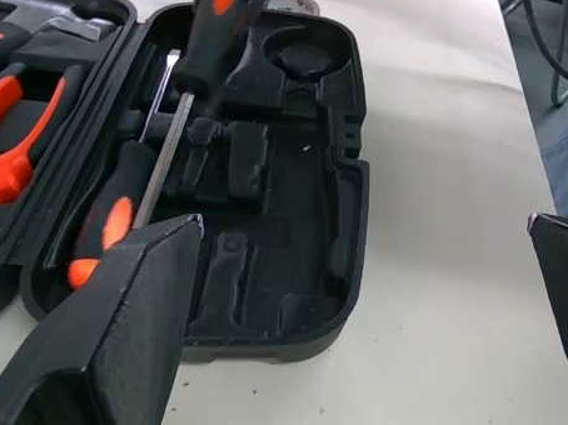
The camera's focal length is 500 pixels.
Pixel (354, 9) lies at roughly 400 millimetres from the camera.
Relative to the camera, pixel (350, 383) sits at a depth of 211 millimetres.
Ranking pixel (70, 121) and pixel (338, 285) by depth, the farther comes out as pixel (70, 121).
From pixel (397, 325) to pixel (354, 9) it is 279 millimetres.
